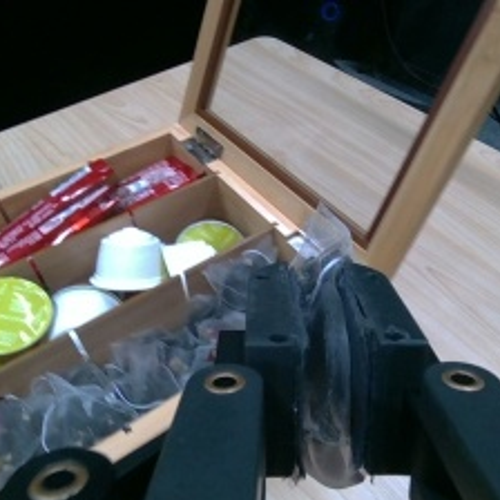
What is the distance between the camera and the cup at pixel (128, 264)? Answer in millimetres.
302 mm
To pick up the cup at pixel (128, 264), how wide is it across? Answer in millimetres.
40 mm
